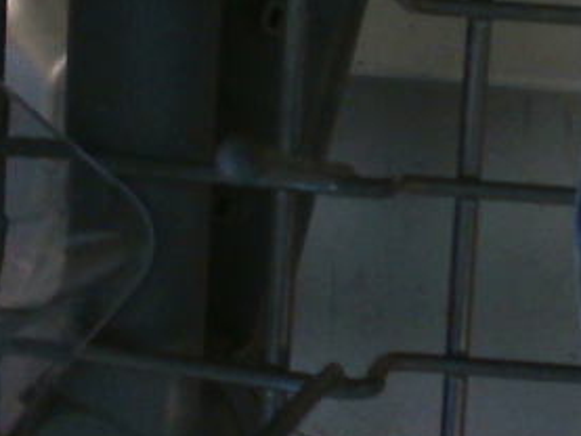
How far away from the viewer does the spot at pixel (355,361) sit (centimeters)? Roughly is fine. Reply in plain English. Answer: The spot at pixel (355,361) is at a depth of 58 centimetres.
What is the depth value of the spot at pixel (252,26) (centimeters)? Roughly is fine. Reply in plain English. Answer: Seen from the camera, the spot at pixel (252,26) lies at a depth of 24 centimetres.
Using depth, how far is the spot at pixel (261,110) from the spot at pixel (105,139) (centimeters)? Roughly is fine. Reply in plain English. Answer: The direct distance between the spot at pixel (261,110) and the spot at pixel (105,139) works out to 3 centimetres.
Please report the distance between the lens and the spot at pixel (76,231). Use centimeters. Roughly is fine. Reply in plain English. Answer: The scene depth at the spot at pixel (76,231) is 22 centimetres.
